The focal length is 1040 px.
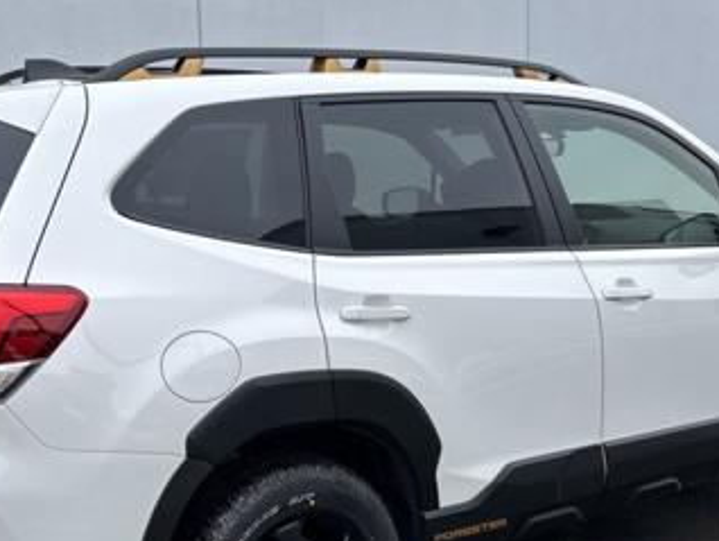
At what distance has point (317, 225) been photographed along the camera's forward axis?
279cm

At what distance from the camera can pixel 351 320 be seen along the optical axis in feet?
9.00

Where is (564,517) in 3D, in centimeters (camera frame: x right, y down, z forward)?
(65, 78, 335)

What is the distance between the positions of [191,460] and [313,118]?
1.02 m

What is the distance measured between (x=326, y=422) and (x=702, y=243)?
1.71 metres

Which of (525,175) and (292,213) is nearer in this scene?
(292,213)

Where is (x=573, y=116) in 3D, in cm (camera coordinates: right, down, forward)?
(72, -52, 358)

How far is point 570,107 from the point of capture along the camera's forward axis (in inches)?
140

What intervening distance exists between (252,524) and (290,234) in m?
0.75

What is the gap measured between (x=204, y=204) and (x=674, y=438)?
189 centimetres

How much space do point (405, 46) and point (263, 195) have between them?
186 inches

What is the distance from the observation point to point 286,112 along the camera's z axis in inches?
113

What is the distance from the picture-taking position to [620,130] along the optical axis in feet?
12.1

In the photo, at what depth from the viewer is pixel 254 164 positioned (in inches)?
109

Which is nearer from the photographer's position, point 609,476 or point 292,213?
point 292,213

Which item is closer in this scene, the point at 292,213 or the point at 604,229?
the point at 292,213

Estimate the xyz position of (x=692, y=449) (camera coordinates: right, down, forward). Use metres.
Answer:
(1.14, 0.61, 3.66)

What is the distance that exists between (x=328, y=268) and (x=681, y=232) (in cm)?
155

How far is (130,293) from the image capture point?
93.7 inches

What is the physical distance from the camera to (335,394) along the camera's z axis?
269 centimetres

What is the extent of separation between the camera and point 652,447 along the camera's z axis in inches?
138
